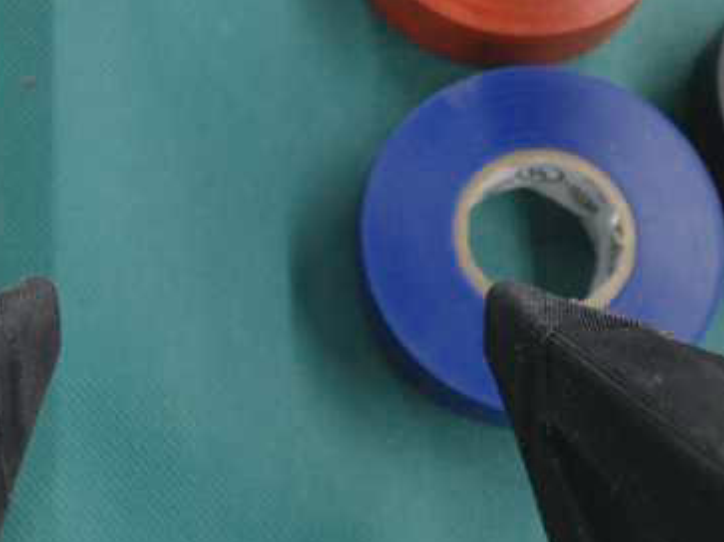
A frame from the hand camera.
Can you tell how far the spot at x=699, y=383 is from the camera?
A: 61mm
B: 116mm
C: 222mm
B: 116mm
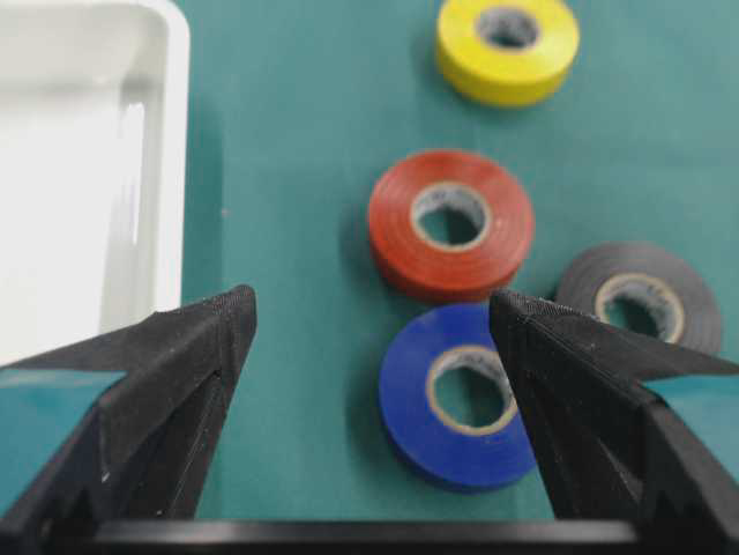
Can you tell how far the spot at x=352, y=228 is from the camera?
A: 719mm
B: 1474mm
C: 351mm
D: 171mm
C: 351mm
